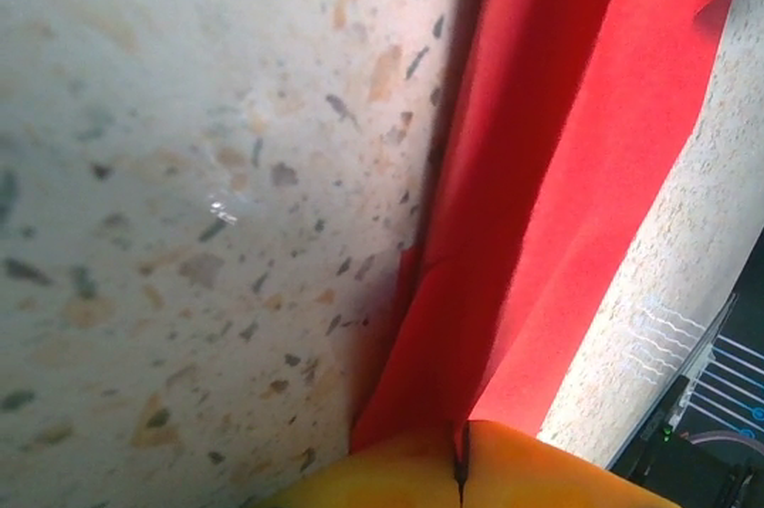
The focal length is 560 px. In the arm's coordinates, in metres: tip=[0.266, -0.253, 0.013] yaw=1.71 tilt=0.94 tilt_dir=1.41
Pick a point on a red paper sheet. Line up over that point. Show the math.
Red paper sheet: at (534, 109)
Spot straight below the gripper: (433, 429)
Gap right in the picture ≈ 0.014 m
Gap up in the picture ≈ 0.057 m
Picture right, in the arm's axes = (cos(yaw), sin(yaw)) = (cos(1.71), sin(1.71)) = (-0.139, 0.990)
Picture up, in the arm's axes = (-sin(yaw), cos(yaw)) = (-0.990, -0.139)
Move = gap right · picture right + gap up · picture up = 0.014 · (-0.139, 0.990) + 0.057 · (-0.990, -0.139) = (-0.058, 0.006) m
Goal = tip + move = (0.266, -0.253) + (-0.058, 0.006) = (0.208, -0.247) m
Length of the move = √((-0.058)² + 0.006²) = 0.058 m
Already lined up (within 0.02 m)? 0.058 ≥ 0.02, so no
